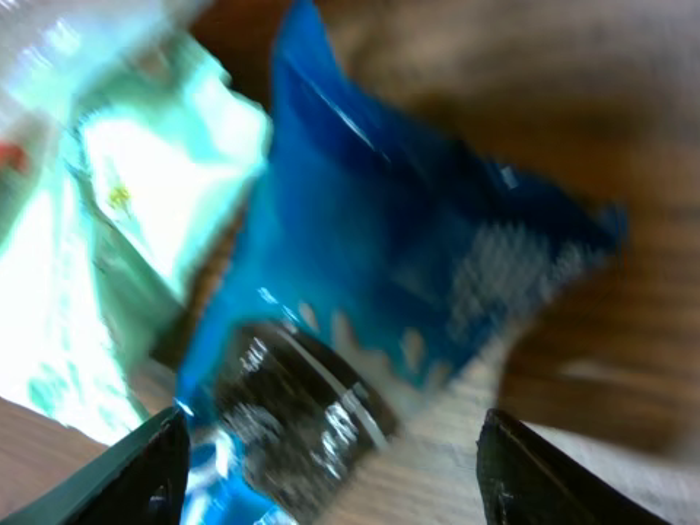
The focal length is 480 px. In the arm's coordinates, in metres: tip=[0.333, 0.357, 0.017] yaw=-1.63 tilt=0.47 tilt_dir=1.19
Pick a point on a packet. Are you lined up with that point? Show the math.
Packet: at (411, 245)
Spot straight below the gripper: (330, 434)
Gap right in the image ≈ 0.013 m
Gap up in the image ≈ 0.039 m
Image right, in the arm's axes = (cos(yaw), sin(yaw)) = (cos(-1.63), sin(-1.63)) = (-0.059, -0.998)
Image up, in the arm's axes = (-sin(yaw), cos(yaw)) = (0.998, -0.059)
Move = gap right × image right + gap up × image up = 0.013 × (-0.059, -0.998) + 0.039 × (0.998, -0.059) = (0.038, -0.015) m
New position = tip + move = (0.333, 0.357) + (0.038, -0.015) = (0.371, 0.342) m
Distance to move = √(0.038² + (-0.015)²) = 0.041 m
Lined up (within 0.02 m)? 0.041 ≥ 0.02, so no
